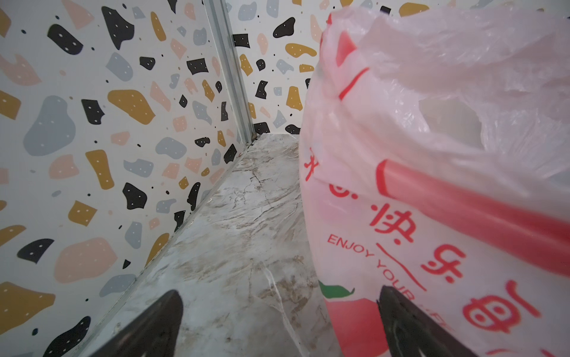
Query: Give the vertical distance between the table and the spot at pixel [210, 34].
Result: Approximately 212 mm.
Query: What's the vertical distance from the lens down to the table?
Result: Approximately 217 mm.
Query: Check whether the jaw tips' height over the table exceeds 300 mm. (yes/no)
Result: No.
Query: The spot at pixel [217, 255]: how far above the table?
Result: Approximately 0 mm.
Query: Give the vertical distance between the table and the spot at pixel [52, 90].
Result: Approximately 195 mm.
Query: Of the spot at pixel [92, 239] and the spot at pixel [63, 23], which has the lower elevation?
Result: The spot at pixel [92, 239].
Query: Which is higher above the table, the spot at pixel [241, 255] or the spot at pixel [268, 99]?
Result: The spot at pixel [268, 99].
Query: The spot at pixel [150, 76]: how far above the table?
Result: Approximately 179 mm.
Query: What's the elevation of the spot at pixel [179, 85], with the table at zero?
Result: Approximately 154 mm.
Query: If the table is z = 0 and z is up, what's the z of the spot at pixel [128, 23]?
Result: Approximately 241 mm.
